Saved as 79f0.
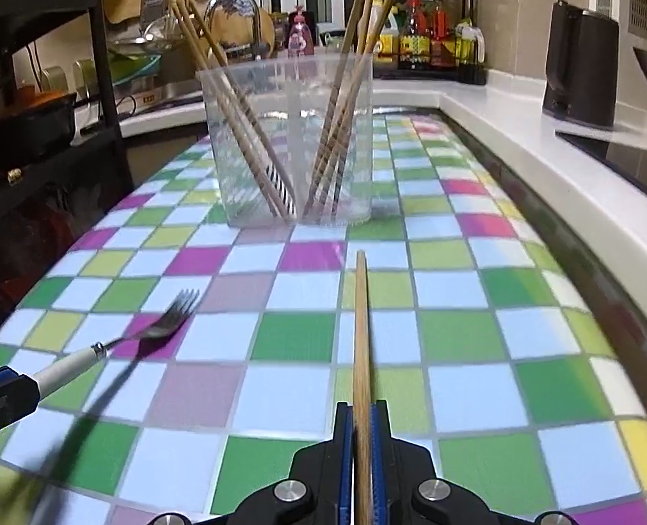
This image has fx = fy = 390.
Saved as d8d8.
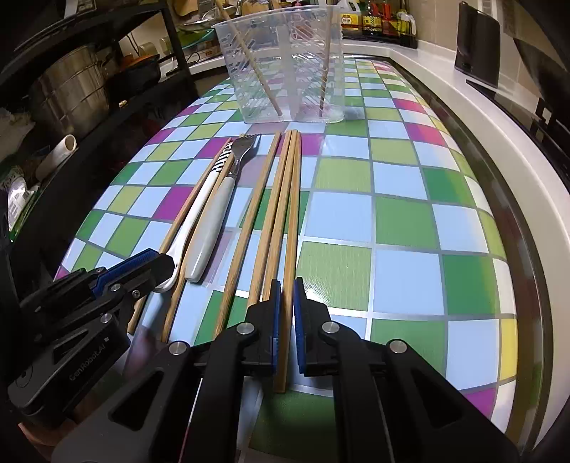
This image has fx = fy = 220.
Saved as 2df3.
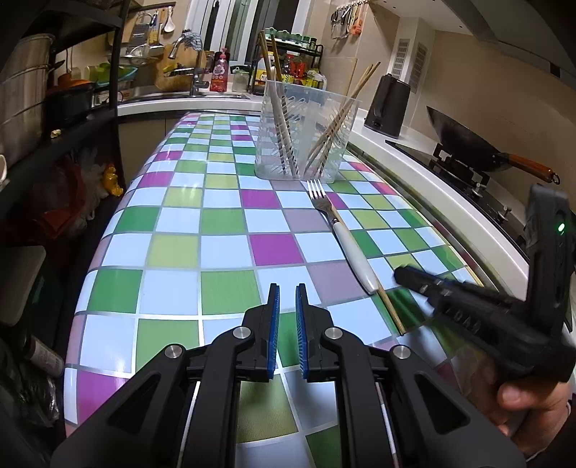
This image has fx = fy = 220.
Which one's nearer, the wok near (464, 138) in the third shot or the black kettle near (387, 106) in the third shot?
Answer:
The wok
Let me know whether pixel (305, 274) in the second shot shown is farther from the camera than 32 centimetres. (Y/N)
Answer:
N
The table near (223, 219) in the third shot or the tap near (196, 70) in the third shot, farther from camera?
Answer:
The tap
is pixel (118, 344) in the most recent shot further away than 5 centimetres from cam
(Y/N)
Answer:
Y
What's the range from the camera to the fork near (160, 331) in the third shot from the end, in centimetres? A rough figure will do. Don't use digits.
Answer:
Twenty-five centimetres
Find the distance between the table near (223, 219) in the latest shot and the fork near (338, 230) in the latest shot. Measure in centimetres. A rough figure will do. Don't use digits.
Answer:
Thirteen centimetres
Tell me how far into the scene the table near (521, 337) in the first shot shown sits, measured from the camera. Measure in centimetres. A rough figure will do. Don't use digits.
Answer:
Twenty-two centimetres
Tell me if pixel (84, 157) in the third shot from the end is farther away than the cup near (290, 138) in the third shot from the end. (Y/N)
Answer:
Y
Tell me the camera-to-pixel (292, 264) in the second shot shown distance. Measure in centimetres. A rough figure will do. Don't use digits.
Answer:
Fourteen centimetres
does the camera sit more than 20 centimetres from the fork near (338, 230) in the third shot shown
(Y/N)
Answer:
Y
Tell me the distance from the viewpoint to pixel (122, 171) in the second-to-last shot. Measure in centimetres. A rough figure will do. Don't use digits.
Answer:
Twenty-seven centimetres
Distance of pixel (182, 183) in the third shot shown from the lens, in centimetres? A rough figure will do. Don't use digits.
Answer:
Twenty-eight centimetres
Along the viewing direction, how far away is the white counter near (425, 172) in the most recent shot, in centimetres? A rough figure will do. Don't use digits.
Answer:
Forty-two centimetres
